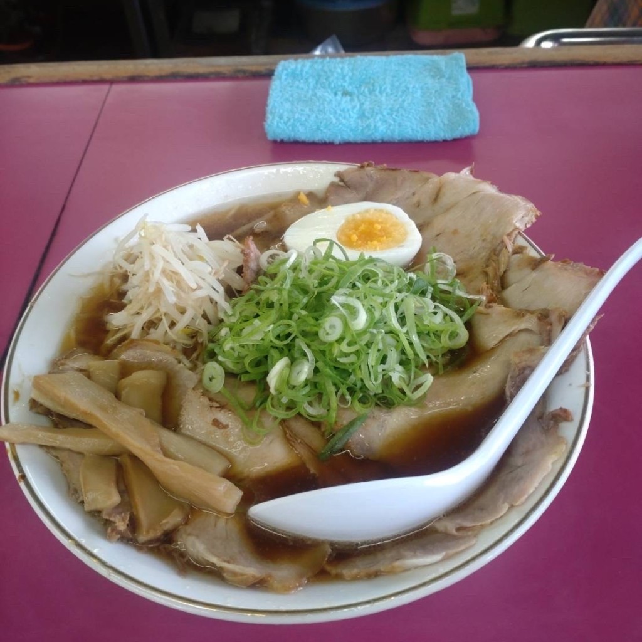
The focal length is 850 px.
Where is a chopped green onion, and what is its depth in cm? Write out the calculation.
Position in the image: (340, 333)
Edges: (205, 353), (473, 311)
Size in pixels = √((473 − 205)² + (353 − 311)²) = 271 px
Actual size ≈ 9.7 cm
Depth = focal length × actual size / size in pixels = 850 × 9.7 / 271 = 30.4 cm
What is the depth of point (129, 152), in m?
0.442
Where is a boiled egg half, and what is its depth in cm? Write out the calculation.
Position in the image: (358, 232)
Edges: (288, 228), (420, 236)
Size in pixels = √((420 − 288)² + (236 − 228)²) = 132 px
Actual size ≈ 5.5 cm
Depth = focal length × actual size / size in pixels = 850 × 5.5 / 132 = 35.4 cm
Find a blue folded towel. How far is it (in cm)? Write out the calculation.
Position in the image: (371, 99)
Edges: (267, 103), (471, 97)
Size in pixels = √((471 − 267)² + (103 − 97)²) = 204 px
Actual size ≈ 10.5 cm
Depth = focal length × actual size / size in pixels = 850 × 10.5 / 204 = 43.8 cm
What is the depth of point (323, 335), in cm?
29.6
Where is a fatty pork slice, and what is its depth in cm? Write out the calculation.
Position in the image: (449, 217)
Edges: (339, 172), (510, 244)
Size in pixels = √((510 − 339)² + (244 − 172)²) = 186 px
Actual size ≈ 7.7 cm
Depth = focal length × actual size / size in pixels = 850 × 7.7 / 186 = 35.2 cm
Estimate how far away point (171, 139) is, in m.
0.447
